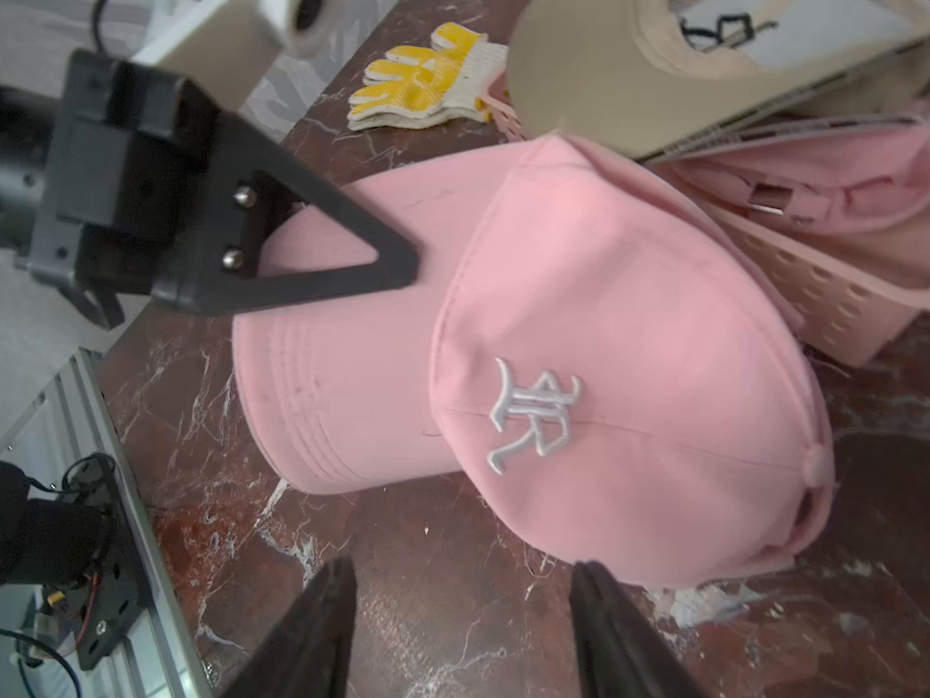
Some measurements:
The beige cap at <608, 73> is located 257 millimeters from the end effector's fingertips.
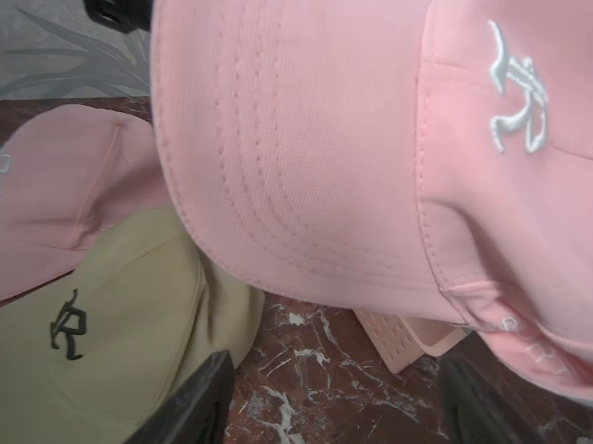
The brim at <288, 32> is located 97 millimeters from the end effector's fingertips.
